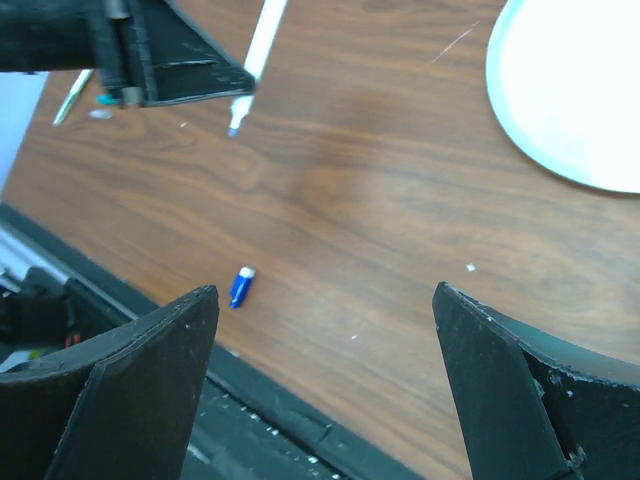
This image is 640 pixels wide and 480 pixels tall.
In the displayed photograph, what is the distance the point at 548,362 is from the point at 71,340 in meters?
0.519

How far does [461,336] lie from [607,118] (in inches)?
9.85

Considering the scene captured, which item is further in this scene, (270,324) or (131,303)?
(131,303)

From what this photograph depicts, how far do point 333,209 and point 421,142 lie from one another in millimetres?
96

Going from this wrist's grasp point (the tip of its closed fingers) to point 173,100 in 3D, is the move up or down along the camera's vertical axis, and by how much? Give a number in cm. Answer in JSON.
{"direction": "up", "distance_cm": 11.4}

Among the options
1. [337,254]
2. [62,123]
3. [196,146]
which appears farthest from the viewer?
[62,123]

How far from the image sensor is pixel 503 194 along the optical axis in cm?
30.2

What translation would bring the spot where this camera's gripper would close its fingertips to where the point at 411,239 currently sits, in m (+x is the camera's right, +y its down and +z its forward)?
(0.070, -0.024, 0.177)

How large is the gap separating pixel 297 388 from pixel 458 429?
13.7 cm

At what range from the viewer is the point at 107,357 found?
81 mm

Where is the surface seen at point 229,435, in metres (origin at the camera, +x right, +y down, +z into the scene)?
(-0.092, 0.177, 0.365)

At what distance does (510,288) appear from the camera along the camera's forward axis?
11.46 inches

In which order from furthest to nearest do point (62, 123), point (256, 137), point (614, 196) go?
1. point (62, 123)
2. point (256, 137)
3. point (614, 196)

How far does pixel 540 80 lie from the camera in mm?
296

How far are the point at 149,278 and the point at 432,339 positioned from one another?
0.314 m

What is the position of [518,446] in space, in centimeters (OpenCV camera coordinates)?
(4.1, 4.3, 8.3)

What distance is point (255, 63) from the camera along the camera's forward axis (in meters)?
0.290

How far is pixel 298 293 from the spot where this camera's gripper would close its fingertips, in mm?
215

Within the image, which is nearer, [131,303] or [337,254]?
[337,254]

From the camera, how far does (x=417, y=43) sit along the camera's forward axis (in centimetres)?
35.0

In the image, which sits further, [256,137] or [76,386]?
[256,137]

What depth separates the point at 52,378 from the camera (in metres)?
0.064

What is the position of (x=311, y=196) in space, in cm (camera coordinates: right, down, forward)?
(-1.6, -4.7, 37.0)

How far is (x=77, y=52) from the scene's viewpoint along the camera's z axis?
0.222m

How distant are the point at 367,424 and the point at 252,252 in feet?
0.618

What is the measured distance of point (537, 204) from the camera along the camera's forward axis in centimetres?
29.2

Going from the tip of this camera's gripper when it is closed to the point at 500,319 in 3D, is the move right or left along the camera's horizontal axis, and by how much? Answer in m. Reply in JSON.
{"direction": "right", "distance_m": 0.047}
